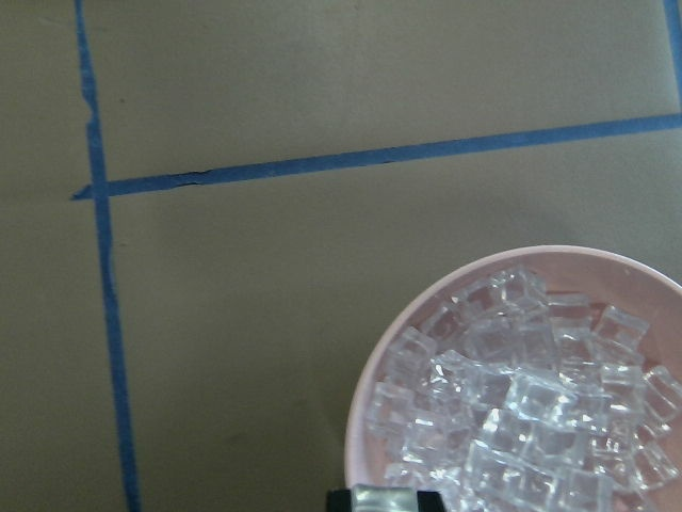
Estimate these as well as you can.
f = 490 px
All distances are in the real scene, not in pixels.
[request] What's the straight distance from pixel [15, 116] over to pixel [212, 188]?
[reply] 140 mm
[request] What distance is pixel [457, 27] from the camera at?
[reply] 340 mm
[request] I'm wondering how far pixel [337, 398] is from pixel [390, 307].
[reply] 69 mm
